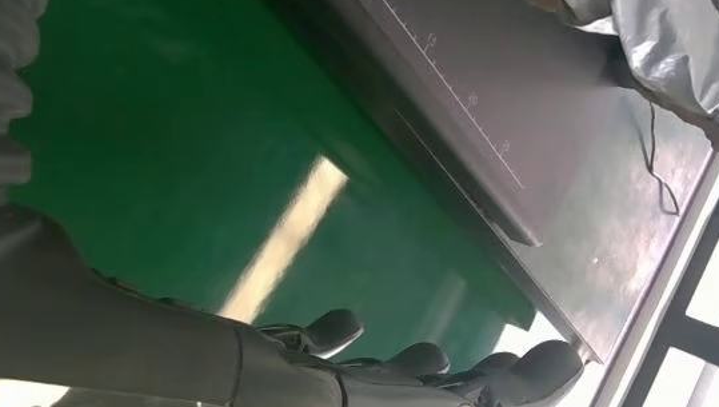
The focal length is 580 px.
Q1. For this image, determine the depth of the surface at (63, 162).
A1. 29.4 centimetres.

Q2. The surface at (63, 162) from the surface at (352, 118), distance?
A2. Looks like 17.7 centimetres.

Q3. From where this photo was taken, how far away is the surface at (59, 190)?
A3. About 29.5 centimetres from the camera.

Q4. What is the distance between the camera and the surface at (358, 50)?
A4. That's 29.8 centimetres.

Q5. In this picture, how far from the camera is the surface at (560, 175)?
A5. Estimated at 42.3 centimetres.

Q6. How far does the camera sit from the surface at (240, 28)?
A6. Its depth is about 33.4 centimetres.

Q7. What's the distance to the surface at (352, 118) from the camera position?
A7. That's 39.7 centimetres.

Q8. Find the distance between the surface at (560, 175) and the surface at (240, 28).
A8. I get 24.9 centimetres.

